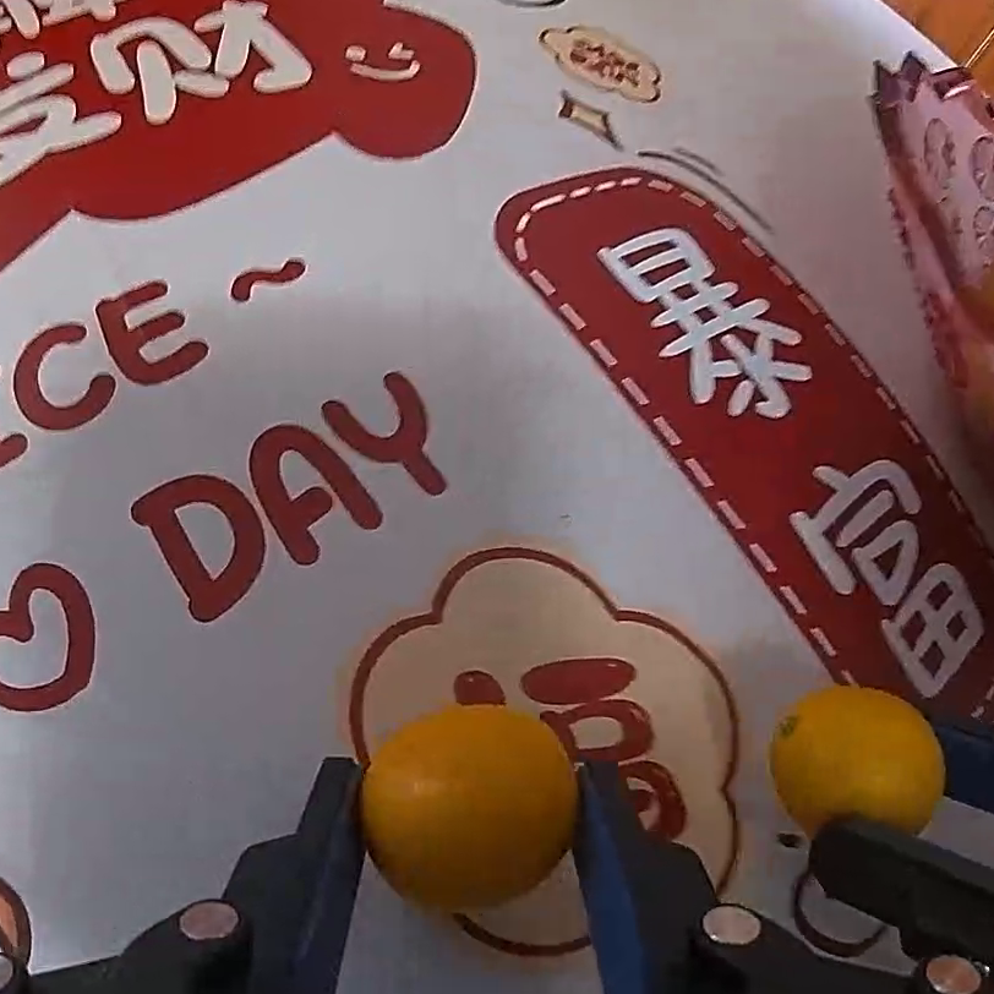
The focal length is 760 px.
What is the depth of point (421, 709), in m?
0.150
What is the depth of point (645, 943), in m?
0.077
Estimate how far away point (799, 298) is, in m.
0.218
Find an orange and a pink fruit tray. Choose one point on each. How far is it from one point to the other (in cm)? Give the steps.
Orange: at (471, 792), depth: about 10.7 cm
Pink fruit tray: at (975, 179), depth: about 22.4 cm
Offset in the image plane: about 29.5 cm
Depth offset = 22.4 - 10.7 = 11.7 cm
Distance = sqrt(offset in the image plane^2 + depth offset^2) = sqrt(29.5^2 + 11.7^2) = 31.7 cm
